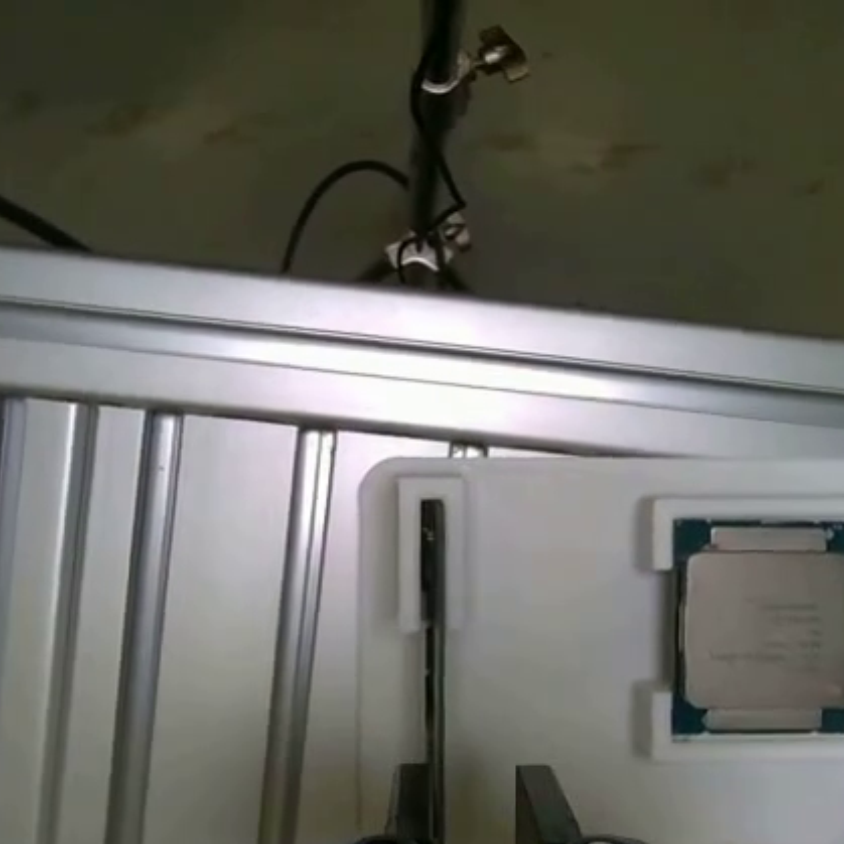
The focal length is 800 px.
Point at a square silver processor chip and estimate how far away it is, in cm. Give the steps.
Pixel: (770, 619)
Edges: (768, 552), (768, 712)
Apparent span = 712 - 552 = 160 px
Real span ≈ 3.8 cm
Distance from the camera = focal length · real span / apparent span = 800 · 3.8 / 160 = 19.0 cm
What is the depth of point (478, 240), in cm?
107.5
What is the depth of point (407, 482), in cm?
18.0
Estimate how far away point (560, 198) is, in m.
1.082
